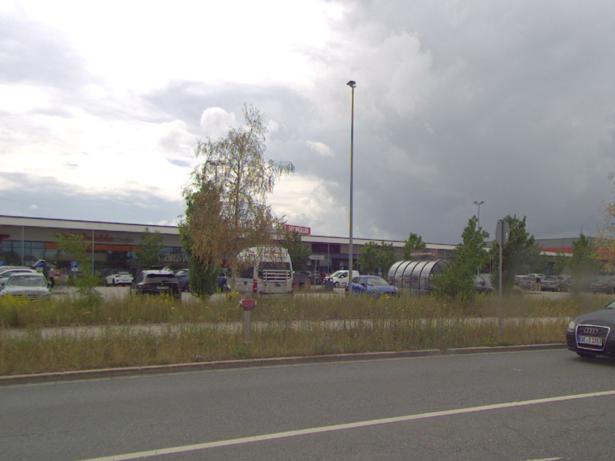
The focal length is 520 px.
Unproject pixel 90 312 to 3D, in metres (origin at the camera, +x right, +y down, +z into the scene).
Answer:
(-5.37, 1.97, 13.14)

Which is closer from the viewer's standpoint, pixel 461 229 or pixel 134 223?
pixel 461 229

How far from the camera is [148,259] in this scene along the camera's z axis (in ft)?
188

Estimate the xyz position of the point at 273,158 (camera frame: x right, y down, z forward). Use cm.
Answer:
(-107, -215, 1665)

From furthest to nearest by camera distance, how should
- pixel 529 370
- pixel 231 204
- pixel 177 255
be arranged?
pixel 177 255, pixel 231 204, pixel 529 370

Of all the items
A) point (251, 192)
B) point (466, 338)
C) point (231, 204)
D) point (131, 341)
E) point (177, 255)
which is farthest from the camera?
point (177, 255)

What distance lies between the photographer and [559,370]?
7769 mm

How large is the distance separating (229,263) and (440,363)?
874cm

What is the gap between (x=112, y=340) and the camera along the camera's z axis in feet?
28.8

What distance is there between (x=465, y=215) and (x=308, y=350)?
38.1 metres

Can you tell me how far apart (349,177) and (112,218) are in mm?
39110

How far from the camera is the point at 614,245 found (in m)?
23.5

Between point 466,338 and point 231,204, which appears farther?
point 231,204

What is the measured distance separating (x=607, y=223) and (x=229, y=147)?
1747 cm

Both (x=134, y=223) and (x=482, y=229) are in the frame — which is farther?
(x=134, y=223)

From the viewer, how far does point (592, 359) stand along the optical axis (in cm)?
893

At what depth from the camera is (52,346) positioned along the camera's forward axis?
8834 millimetres

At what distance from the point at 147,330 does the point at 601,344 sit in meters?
8.65

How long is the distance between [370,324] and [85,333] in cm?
548

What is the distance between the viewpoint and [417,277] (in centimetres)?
3279

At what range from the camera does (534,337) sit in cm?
1134

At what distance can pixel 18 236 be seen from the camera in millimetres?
56068

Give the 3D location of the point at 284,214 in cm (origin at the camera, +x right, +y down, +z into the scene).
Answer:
(-70, -46, 1648)
